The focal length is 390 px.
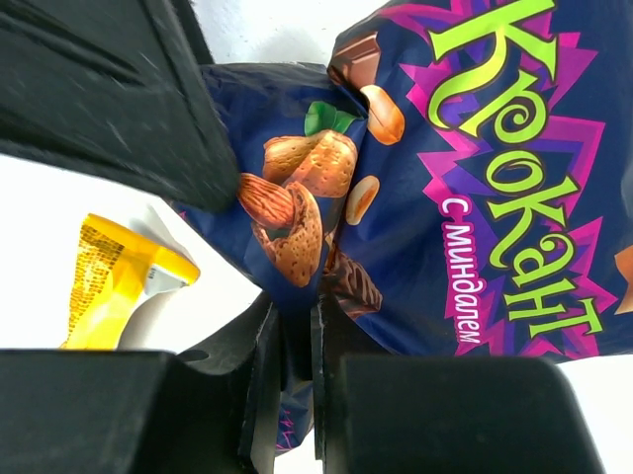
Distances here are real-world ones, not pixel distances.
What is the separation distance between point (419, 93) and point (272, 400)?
92 millimetres

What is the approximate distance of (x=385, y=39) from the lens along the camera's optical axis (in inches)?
4.16

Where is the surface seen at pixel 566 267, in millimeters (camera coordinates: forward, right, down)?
(128, 83, 8)

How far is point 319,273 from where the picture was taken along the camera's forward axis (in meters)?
0.108

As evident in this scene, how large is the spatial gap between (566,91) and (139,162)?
11.3 cm

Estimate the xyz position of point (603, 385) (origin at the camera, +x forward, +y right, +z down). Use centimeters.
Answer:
(18.3, 13.7, 6.8)

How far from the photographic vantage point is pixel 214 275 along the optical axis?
22.5cm

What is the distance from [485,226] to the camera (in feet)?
0.400

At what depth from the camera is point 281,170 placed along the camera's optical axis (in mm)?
102

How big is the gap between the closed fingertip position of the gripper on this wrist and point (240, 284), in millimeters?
82

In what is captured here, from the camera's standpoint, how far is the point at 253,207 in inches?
3.96

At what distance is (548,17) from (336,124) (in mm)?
62

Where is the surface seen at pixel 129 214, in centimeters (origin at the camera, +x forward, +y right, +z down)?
(23.6, -11.5, -1.7)

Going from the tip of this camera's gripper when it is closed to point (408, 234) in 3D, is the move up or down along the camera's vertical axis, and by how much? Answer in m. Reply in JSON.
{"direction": "up", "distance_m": 0.019}

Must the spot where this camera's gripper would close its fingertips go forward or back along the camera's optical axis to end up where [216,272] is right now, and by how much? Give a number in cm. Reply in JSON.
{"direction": "forward", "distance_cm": 7.6}

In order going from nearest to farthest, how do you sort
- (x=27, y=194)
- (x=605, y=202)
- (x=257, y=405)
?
(x=257, y=405) → (x=605, y=202) → (x=27, y=194)

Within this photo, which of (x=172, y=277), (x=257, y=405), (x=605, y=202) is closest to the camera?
(x=257, y=405)

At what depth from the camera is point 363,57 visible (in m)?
0.105

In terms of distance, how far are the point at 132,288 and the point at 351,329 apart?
148 mm

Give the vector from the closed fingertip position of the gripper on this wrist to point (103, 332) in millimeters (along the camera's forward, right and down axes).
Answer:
(46, -103, 29)

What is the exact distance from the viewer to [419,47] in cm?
10.5

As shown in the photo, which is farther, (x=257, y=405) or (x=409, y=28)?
(x=409, y=28)

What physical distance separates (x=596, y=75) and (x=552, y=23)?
1.8 cm

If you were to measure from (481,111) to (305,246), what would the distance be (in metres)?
0.063

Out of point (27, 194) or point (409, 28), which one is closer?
point (409, 28)

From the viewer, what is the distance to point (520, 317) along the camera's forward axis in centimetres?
13.6
